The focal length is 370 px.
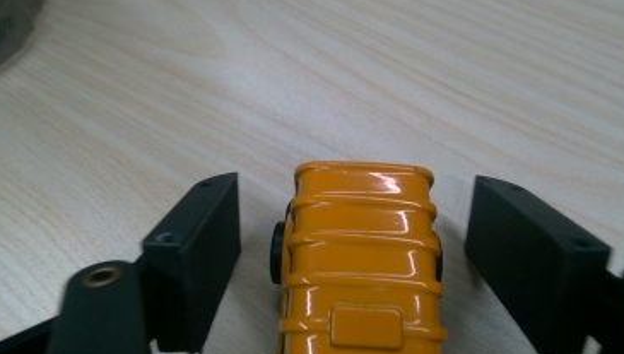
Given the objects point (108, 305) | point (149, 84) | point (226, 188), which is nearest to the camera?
point (108, 305)

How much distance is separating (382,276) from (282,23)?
115 mm

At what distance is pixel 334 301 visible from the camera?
0.062m

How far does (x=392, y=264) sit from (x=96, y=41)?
0.460 feet

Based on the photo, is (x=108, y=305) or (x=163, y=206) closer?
(x=108, y=305)

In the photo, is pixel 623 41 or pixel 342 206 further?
pixel 623 41

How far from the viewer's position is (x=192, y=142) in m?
0.122

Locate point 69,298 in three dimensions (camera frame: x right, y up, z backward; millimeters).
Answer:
(-35, -18, -54)

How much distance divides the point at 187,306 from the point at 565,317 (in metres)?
0.064

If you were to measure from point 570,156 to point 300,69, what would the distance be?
0.313 ft

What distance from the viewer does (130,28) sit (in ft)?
0.474

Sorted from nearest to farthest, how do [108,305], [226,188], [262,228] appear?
[108,305] < [226,188] < [262,228]

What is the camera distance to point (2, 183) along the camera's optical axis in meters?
0.117

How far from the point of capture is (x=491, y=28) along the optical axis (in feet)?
0.467

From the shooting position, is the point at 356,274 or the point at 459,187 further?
the point at 459,187

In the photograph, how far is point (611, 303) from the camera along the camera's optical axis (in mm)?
58

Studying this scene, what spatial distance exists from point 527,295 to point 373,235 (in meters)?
0.031

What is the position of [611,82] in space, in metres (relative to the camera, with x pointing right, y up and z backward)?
(0.108, 0.034, -0.131)

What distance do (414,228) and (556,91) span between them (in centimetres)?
10.0

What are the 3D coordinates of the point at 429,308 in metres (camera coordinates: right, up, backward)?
(0.020, -0.022, -0.061)

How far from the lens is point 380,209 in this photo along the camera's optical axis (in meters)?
0.069

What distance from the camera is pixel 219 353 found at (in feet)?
0.315

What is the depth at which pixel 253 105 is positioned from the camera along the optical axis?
128 millimetres
